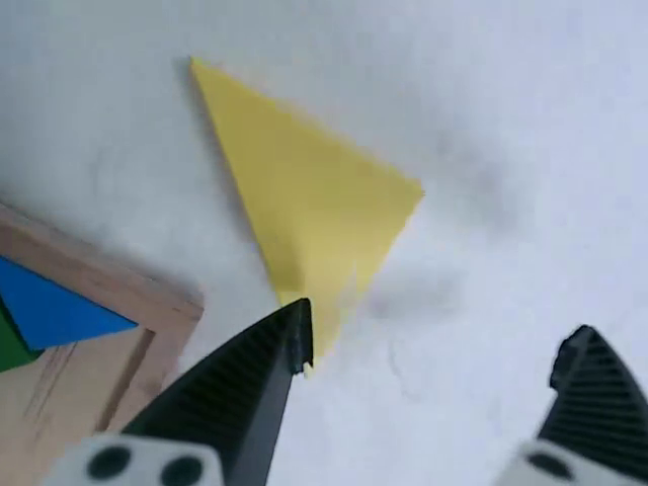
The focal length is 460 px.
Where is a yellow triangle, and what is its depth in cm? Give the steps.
Position in the image: (305, 203)
Opposite edges: (247, 215), (385, 163)
Size in pixels = √((385 − 247)² + (215 − 163)²) = 147 px
Physical size ≈ 4.2 cm
Distance from the camera = focal length × physical size / size in pixels = 460 × 4.2 / 147 = 13.1 cm
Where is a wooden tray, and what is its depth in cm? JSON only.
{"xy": [102, 274], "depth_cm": 12.9}
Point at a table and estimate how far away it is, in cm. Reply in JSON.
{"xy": [527, 122], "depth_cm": 12.7}
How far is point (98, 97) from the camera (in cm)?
12.0
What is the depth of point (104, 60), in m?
0.117
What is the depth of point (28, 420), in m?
0.152
